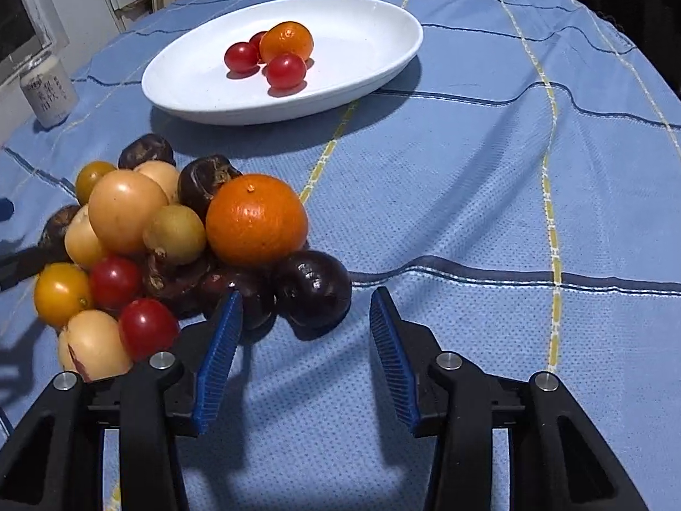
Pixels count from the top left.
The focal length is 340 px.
deeper object, the small red tomato at (150, 328) vs the white plate at (365, 40):
white plate
the orange at (257, 220) width (millimeters):
44
distance camera to the orange at (257, 220) (millimeters):
139
